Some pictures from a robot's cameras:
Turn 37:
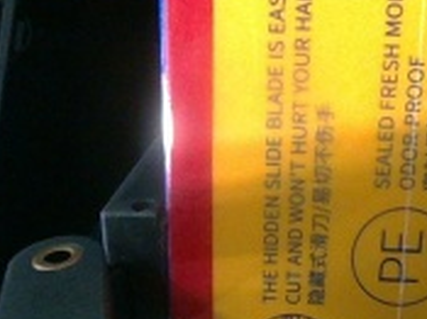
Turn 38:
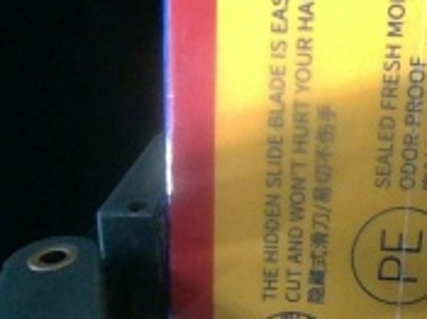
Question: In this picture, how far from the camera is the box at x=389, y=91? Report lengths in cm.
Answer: ~6.5 cm.

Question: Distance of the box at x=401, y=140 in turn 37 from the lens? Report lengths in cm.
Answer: ~6.6 cm.

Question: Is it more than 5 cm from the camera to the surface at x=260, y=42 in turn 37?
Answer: Yes.

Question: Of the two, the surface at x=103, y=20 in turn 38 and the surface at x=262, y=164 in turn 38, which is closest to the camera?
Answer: The surface at x=262, y=164 in turn 38.

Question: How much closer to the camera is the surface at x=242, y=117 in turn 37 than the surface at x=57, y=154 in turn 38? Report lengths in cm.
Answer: 79.0 cm.

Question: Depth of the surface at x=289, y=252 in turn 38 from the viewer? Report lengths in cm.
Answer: ~7.3 cm.

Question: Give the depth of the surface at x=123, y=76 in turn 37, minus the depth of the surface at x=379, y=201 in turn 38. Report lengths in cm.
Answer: 83.6 cm.

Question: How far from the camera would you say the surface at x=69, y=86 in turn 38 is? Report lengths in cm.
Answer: ~83.9 cm.

